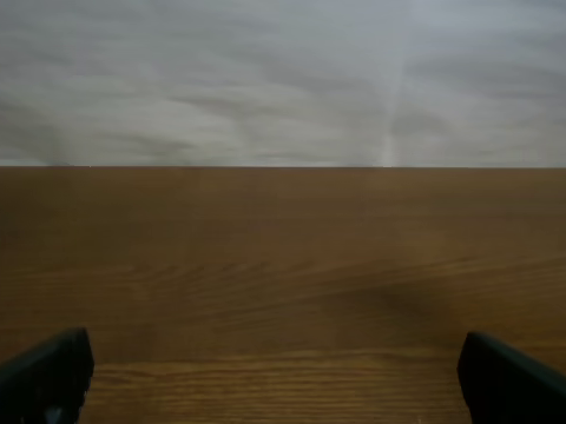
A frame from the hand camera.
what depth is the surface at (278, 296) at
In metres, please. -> about 0.373 metres
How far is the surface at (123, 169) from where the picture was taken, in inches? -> about 23.9 inches
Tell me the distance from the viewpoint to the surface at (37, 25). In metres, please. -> about 0.507 metres
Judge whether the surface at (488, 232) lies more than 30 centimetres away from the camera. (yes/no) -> yes
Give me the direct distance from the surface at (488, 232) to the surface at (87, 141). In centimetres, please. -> about 59.8 centimetres
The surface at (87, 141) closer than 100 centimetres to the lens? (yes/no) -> yes
